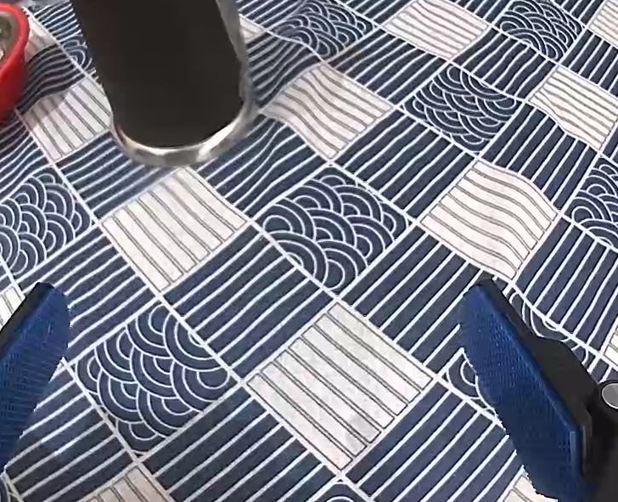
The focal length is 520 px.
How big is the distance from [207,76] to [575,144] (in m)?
0.275

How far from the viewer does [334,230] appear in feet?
1.085

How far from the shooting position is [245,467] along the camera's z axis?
0.851 ft

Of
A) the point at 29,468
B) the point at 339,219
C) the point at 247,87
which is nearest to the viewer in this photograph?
the point at 29,468

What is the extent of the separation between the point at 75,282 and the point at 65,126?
14.7 cm

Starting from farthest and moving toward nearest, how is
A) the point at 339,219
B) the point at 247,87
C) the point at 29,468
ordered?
the point at 247,87
the point at 339,219
the point at 29,468

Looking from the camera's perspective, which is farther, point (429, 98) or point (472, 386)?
point (429, 98)

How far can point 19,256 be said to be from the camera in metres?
0.324

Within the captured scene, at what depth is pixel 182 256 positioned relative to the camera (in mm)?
323

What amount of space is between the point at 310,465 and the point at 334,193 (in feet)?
0.572

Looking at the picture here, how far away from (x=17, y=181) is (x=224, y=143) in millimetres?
165

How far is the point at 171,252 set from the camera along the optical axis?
12.77 inches

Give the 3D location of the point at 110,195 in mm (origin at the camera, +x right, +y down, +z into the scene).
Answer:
(-138, -36, 346)

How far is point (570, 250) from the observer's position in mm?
315

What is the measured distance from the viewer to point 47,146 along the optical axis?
370 mm

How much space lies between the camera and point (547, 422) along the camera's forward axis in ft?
0.267

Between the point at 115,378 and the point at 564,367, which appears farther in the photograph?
the point at 115,378

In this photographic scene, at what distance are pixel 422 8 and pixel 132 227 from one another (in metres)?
0.324

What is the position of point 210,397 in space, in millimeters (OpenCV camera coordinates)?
(-52, 82, 279)

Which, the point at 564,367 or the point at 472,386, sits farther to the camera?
the point at 472,386

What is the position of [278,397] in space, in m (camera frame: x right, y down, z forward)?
(-0.015, 0.081, 0.278)

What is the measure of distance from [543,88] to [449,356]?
24.1 centimetres

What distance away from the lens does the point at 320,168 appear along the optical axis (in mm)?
355
